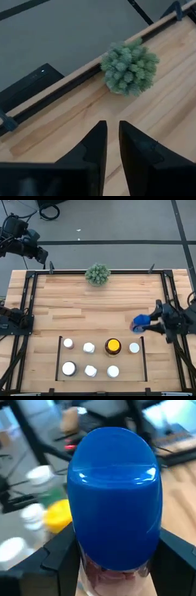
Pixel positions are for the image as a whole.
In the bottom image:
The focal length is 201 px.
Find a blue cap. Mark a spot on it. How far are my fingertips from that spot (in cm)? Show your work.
Where the fingertips would meet: pixel (114, 528), depth ≈ 10.9 cm
Blue cap: pixel (115, 499), depth ≈ 6.7 cm
Forward = object depth − fingertip depth = 6.7 − 10.9 = -4.2 cm
Right of the fingertips ≈ -0.4 cm
Down from the fingertips ≈ -1.7 cm
Distance = √(forward² + right² + down²) = √((-4.2)² + (-0.4)² + (-1.7)²) = 4.5 cm
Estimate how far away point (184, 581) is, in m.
0.065
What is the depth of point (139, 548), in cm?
7.6
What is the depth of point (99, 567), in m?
0.080
